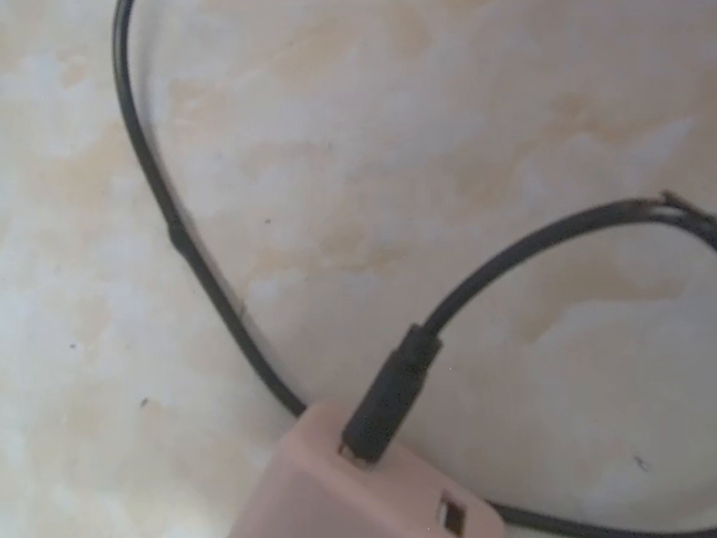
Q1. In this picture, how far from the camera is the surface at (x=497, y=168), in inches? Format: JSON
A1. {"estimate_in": 4.4}

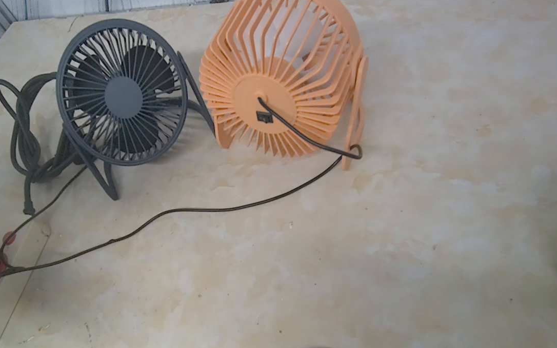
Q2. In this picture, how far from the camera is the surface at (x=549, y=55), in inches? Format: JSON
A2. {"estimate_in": 15.2}

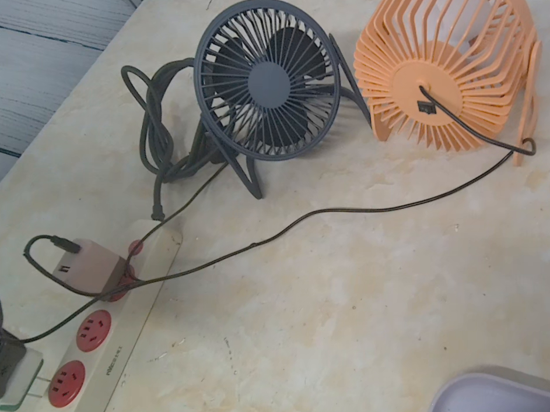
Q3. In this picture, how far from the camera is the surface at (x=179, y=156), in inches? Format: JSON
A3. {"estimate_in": 20.6}

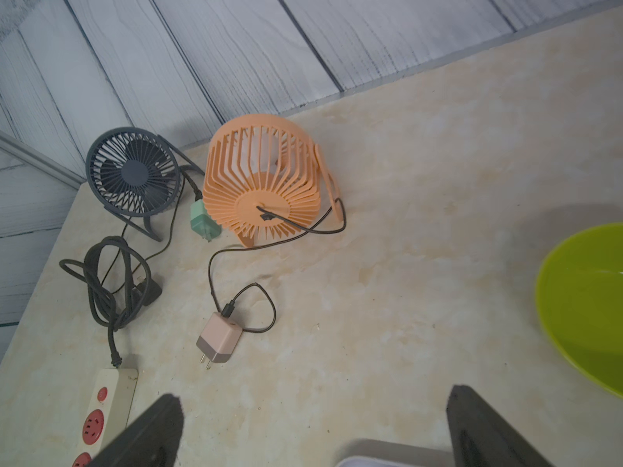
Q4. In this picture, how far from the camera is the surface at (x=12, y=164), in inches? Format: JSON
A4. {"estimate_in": 22.2}

